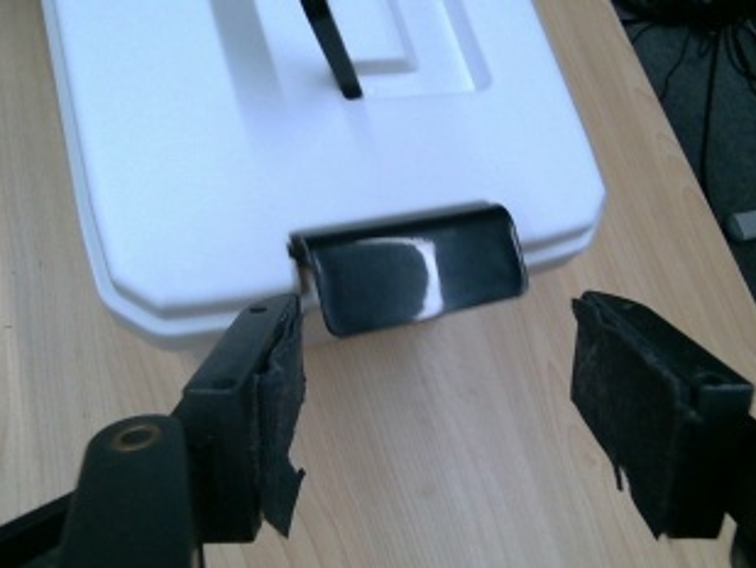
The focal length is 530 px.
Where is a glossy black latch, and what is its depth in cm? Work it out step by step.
Position in the image: (402, 270)
Endpoints: (402, 220), (418, 319)
Span in the image = √((418 − 402)² + (319 − 220)²) = 100 px
True span ≈ 3.2 cm
Depth = focal length × true span / span in the image = 530 × 3.2 / 100 = 17.0 cm
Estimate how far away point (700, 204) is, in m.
0.409
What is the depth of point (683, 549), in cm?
32.2
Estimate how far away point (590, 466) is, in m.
0.322
